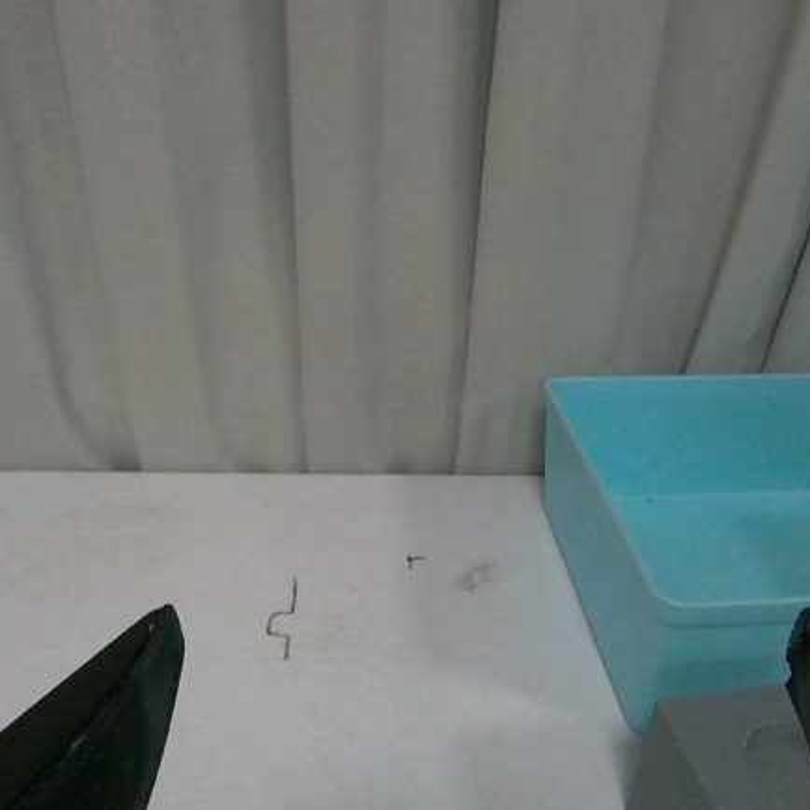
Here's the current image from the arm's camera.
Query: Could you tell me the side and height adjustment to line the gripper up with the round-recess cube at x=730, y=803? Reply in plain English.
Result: Pointing the fingers straight at the round-recess cube at x=730, y=803 calls for a shift of 11.2 centimeters right and 17.6 centimeters down.
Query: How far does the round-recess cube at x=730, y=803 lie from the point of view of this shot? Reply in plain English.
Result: The estimated depth of the round-recess cube at x=730, y=803 from the camera is 27.2 centimeters.
